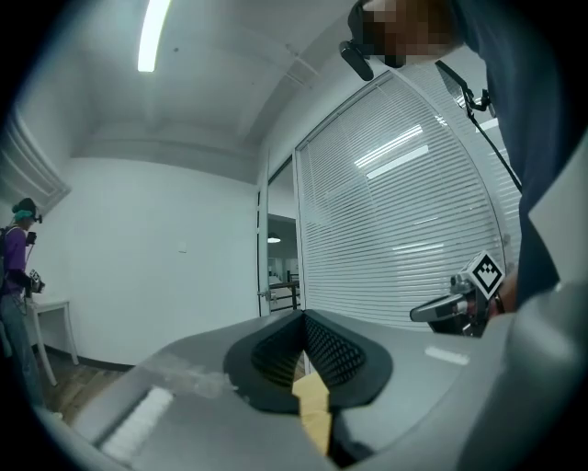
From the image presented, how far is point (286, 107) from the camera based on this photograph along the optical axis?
1.593m

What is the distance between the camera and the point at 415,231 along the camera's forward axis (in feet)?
1.595

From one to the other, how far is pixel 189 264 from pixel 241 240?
68.9 cm

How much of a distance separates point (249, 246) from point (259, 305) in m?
0.788

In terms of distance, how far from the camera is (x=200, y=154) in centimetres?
163.1

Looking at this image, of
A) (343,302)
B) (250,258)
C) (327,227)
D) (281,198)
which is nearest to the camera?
(343,302)

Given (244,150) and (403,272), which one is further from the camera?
(244,150)

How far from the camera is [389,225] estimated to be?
0.587 meters

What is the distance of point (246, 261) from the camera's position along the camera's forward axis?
1.730 meters

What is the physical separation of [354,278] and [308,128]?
1.320 meters

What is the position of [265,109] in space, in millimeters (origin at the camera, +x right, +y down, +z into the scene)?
(-447, -1911, 1635)

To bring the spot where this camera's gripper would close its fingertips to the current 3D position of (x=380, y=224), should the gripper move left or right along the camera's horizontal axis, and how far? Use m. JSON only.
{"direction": "right", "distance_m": 0.411}

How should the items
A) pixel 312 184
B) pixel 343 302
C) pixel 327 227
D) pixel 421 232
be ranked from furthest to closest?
pixel 312 184, pixel 327 227, pixel 343 302, pixel 421 232

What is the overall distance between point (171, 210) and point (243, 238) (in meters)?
0.973

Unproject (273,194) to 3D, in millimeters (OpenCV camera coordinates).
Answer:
(-326, -602, 1961)

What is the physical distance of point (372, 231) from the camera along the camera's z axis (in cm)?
65.3

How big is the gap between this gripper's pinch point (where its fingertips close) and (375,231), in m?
0.664

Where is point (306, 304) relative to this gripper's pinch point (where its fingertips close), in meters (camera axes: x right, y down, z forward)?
(0.071, 0.457, 0.850)

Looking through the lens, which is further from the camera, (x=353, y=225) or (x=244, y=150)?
(x=244, y=150)

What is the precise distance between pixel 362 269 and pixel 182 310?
5.768ft

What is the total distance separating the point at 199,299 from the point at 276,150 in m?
2.017

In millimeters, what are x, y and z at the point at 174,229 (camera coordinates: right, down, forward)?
(-1387, -72, 1286)

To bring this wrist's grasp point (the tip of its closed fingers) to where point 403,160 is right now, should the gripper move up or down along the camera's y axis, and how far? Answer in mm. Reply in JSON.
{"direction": "up", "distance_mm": 422}

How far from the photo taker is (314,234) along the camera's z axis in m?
0.981

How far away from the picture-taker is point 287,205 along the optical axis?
2099mm

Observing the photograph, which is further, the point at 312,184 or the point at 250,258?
the point at 250,258

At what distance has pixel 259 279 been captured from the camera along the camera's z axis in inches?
67.32
